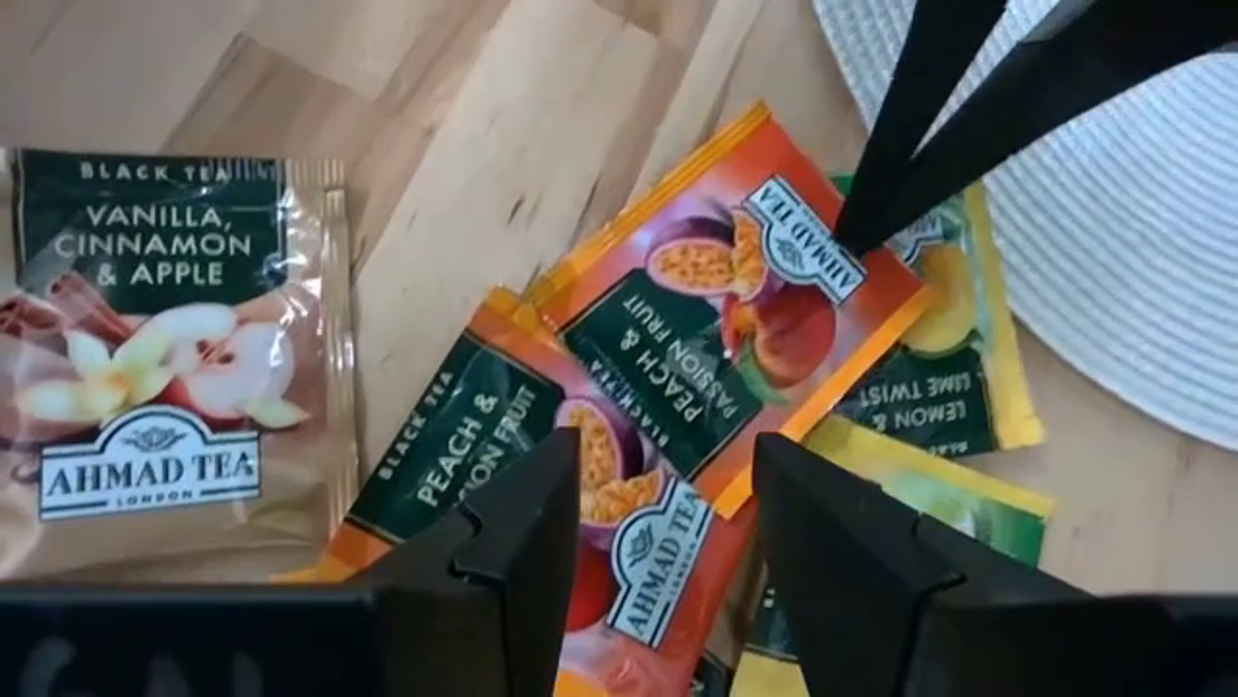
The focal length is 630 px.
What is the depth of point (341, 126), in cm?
13.1
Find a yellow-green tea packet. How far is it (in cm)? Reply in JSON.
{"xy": [943, 397], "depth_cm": 15.6}
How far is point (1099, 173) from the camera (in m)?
0.184
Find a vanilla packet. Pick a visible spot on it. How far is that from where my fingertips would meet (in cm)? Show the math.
Where the fingertips would meet: pixel (681, 464), depth ≈ 11.0 cm
Vanilla packet: pixel (178, 438), depth ≈ 11.3 cm
Ahead = object depth - fingertip depth = 11.3 - 11.0 = 0.3 cm
Right of the fingertips ≈ -9.1 cm
Down from the fingertips ≈ -0.4 cm
Total distance = sqrt(ahead^2 + right^2 + down^2) = sqrt(0.3^2 + (-9.1)^2 + (-0.4)^2) = 9.1 cm
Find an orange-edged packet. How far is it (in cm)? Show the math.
Position in the image: (724, 318)
Opposite edges: (641, 199), (827, 409)
Span in pixels = sqrt((827 - 641)^2 + (409 - 199)^2) = 281 px
Real span ≈ 6.5 cm
Distance = focal length * real span / span in pixels = 630 * 6.5 / 281 = 14.6 cm
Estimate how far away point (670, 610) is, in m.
0.131
